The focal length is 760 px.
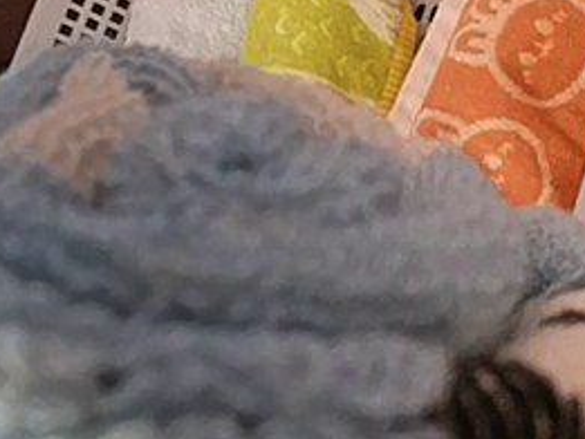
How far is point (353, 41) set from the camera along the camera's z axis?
363mm

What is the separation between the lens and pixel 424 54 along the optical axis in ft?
1.14

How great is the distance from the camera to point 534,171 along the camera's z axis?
0.941 feet

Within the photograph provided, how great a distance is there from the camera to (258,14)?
0.38m

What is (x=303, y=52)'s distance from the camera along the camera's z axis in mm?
364

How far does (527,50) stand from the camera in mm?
296

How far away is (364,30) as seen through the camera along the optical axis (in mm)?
364

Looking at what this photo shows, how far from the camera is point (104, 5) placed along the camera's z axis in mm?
441
